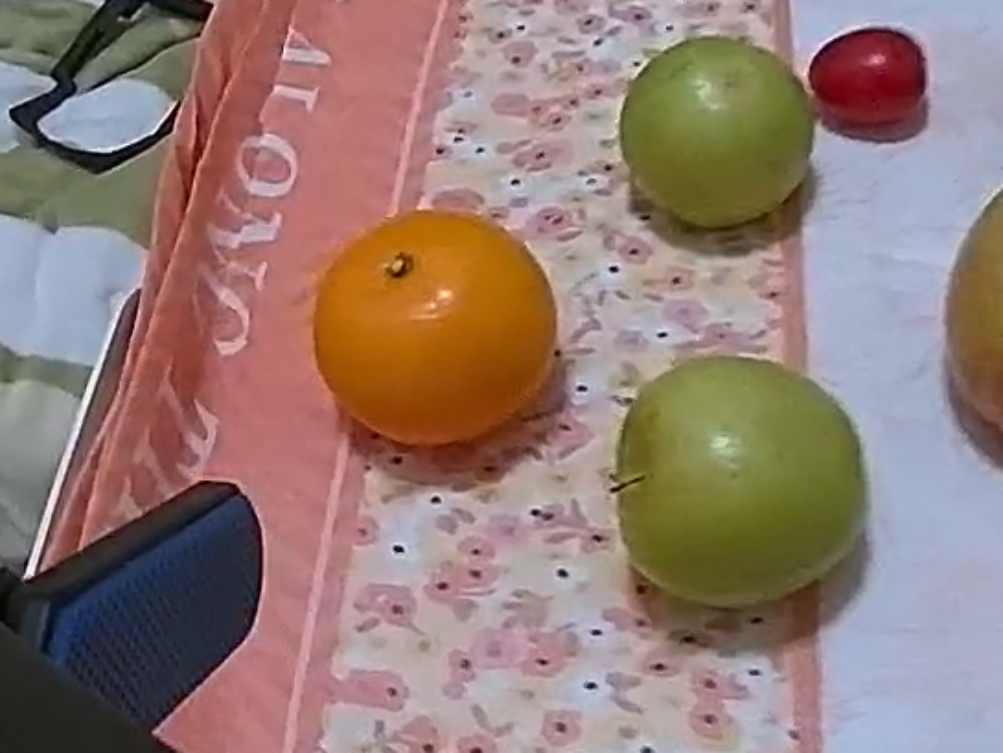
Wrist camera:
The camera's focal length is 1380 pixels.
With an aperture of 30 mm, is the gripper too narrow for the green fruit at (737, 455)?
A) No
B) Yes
B
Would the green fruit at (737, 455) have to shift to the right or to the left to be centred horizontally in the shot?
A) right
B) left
B
